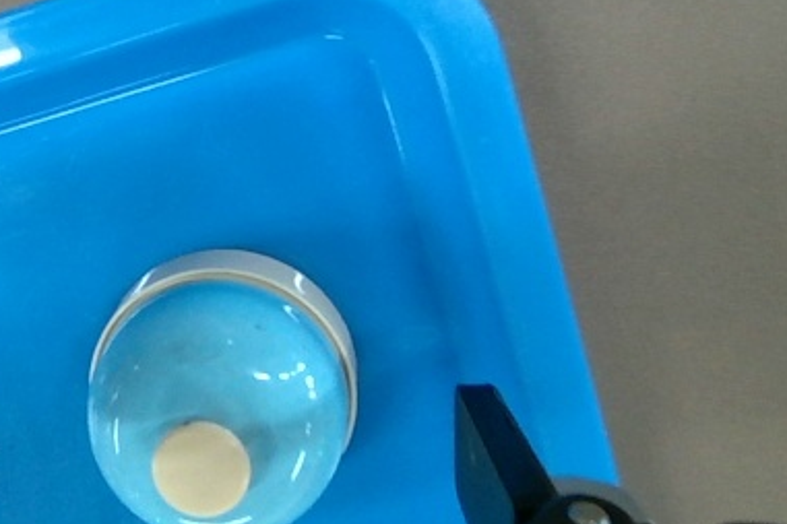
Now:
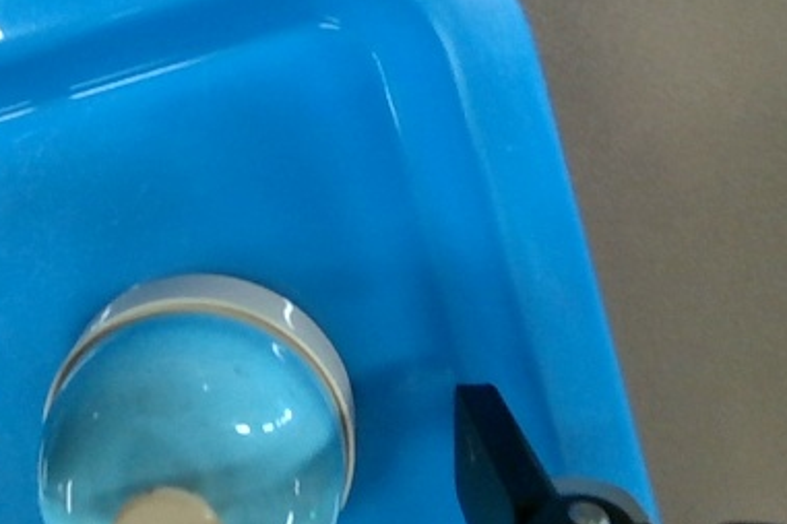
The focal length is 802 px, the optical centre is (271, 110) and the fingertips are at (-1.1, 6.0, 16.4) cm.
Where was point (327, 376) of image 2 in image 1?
[331, 332]
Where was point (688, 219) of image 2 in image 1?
[641, 200]
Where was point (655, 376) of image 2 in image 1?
[614, 338]
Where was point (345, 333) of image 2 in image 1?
[348, 298]
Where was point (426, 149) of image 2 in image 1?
[417, 143]
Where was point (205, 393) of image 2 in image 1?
[229, 346]
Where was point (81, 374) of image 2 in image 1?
[124, 333]
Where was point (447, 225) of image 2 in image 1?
[434, 208]
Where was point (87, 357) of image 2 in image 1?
[128, 319]
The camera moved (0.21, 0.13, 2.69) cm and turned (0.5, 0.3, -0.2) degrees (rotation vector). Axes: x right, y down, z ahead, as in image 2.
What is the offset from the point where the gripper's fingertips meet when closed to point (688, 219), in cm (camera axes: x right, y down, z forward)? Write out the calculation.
In image 1: (641, 200)
Lens distortion: small
With the camera's turn undone = (641, 200) rotated by (-0.5, -0.3, 0.2) degrees = (636, 208)
Parallax in x = 636 − 688 = -52 px
Pixels from centre = 636 − 271 = 365 px
Depth = (focal length × move right − pixels from centre × move ahead) / parallax = (802 × 0.21 − 365 × 2.69) / (-52) = (168.42 − 981.85) / (-52) = -813.43 / (-52) = 15.6 cm
Right of the camera = (x − centre x) × depth / focal length = (688 − 271) × 15.6 / 802 = 8.1 cm
Down from the camera = (y − centre y) × depth / focal length = (219 − 110) × 15.6 / 802 = 2.1 cm
Offset = (right, down, depth) − fingertips = (8.1, 2.1, 15.6) − (-1.1, 6.0, 16.4) = (9.2, -3.9, -0.8) cm
Between the fingers? no
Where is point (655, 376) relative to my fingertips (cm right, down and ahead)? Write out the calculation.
In image 1: (614, 338)
Lens distortion: small
With the camera's turn undone = (614, 338) rotated by (-0.5, -0.3, 0.2) degrees = (609, 346)
Parallax in x = 609 − 655 = -46 px
Pixels from centre = 609 − 271 = 338 px
Depth = (focal length × move right − pixels from centre × move ahead) / parallax = (802 × 0.21 − 338 × 2.69) / (-46) = (168.42 − 909.22) / (-46) = -740.8 / (-46) = 16.1 cm
Right of the camera = (x − centre x) × depth / focal length = (655 − 271) × 16.1 / 802 = 7.7 cm
Down from the camera = (y − centre y) × depth / focal length = (376 − 110) × 16.1 / 802 = 5.3 cm
Offset = (right, down, depth) − fingertips = (7.7, 5.3, 16.1) − (-1.1, 6.0, 16.4) = (8.8, -0.7, -0.3) cm
Between the fingers? no
